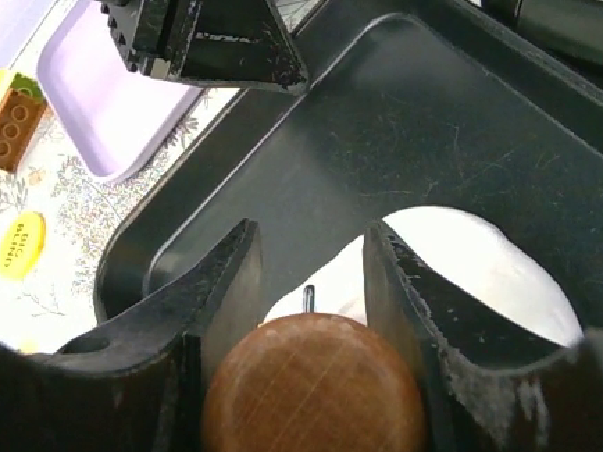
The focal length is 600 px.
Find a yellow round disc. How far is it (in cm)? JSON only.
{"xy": [21, 246], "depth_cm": 42.7}
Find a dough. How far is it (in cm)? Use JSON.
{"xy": [459, 244], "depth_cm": 22.7}
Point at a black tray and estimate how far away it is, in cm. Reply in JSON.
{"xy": [442, 117], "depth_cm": 26.9}
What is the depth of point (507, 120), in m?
0.251
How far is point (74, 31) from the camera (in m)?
0.518
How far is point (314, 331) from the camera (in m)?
0.077
